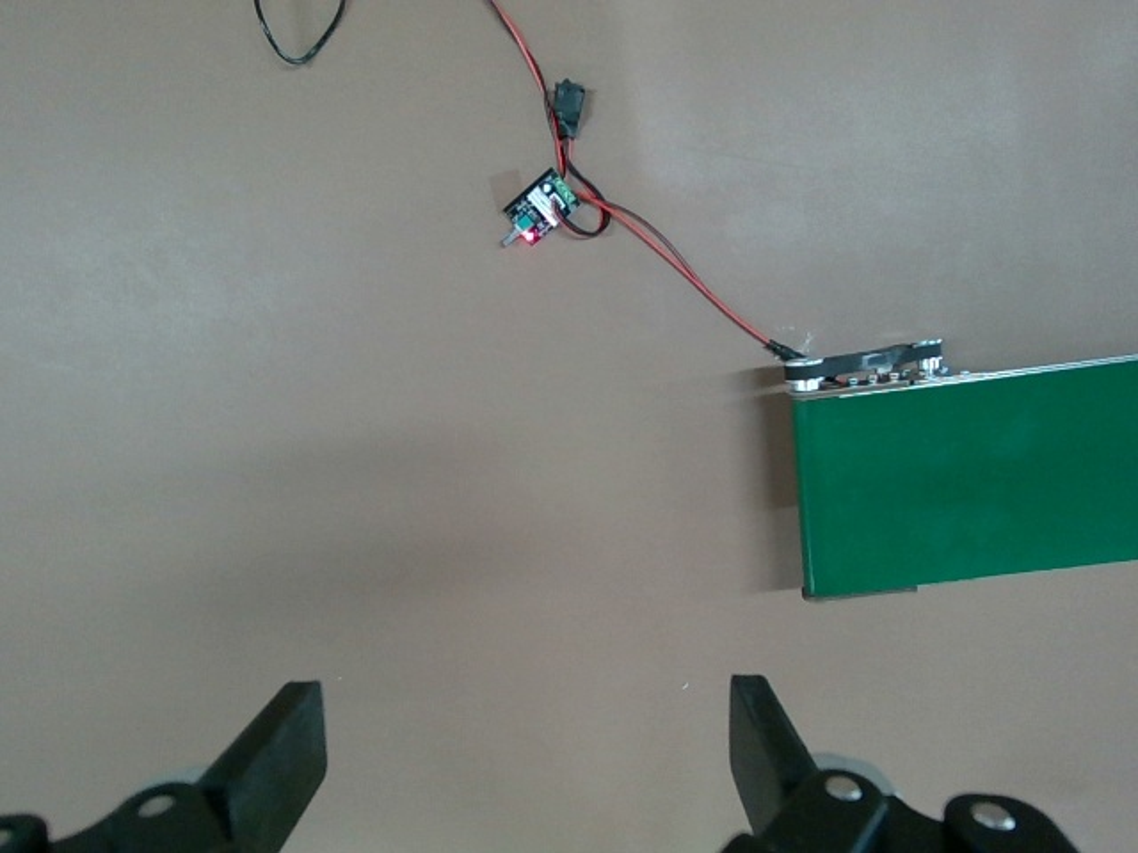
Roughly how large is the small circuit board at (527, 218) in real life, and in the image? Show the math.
Physical size ≈ 6.4 cm
Endpoints: (501, 241), (567, 185)
Size in pixels = √((567 - 501)² + (241 - 185)²) = 87 px
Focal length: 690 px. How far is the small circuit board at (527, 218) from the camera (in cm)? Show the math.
Depth = focal length × physical size / size in pixels = 690 × 6.4 / 87 = 50.8 cm
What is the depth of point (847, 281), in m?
0.531
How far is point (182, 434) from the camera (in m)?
0.565
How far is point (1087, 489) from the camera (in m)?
0.486
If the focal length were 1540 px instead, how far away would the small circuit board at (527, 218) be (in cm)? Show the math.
Depth = focal length × physical size / size in pixels = 1540 × 6.4 / 87 = 113.3 cm
